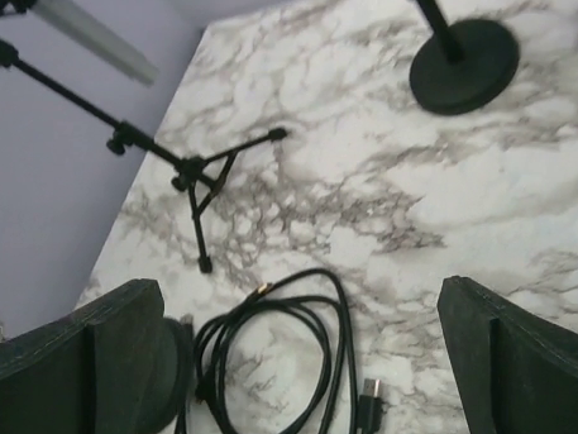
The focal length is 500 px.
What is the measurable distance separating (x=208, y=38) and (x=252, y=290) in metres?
0.501

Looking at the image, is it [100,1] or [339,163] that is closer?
[339,163]

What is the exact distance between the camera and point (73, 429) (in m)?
0.098

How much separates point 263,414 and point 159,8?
70.2 cm

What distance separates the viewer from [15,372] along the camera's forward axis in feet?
0.271

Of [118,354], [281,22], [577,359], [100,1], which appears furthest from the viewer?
[100,1]

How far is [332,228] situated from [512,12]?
0.281 m

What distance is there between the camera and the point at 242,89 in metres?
0.725

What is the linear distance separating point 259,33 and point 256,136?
0.200 meters

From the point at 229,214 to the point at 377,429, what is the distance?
1.067 feet

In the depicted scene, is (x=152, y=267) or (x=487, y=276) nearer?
(x=487, y=276)

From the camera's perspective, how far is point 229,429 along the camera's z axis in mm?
481

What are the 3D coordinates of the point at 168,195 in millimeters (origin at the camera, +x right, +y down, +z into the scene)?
(-172, -31, 729)

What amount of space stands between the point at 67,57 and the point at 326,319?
581mm

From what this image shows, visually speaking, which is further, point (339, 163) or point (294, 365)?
point (339, 163)

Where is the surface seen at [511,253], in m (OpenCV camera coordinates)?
(0.178, 0.029, 0.385)

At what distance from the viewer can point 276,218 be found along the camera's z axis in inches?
22.43

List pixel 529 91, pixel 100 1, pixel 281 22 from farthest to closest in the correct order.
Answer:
pixel 100 1, pixel 281 22, pixel 529 91

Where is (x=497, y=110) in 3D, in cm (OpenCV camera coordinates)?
(19.2, -9.8, 44.6)

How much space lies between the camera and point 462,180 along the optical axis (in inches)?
17.31

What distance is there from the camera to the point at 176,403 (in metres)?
0.441

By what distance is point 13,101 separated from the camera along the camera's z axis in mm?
722

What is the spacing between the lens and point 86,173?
0.802 m
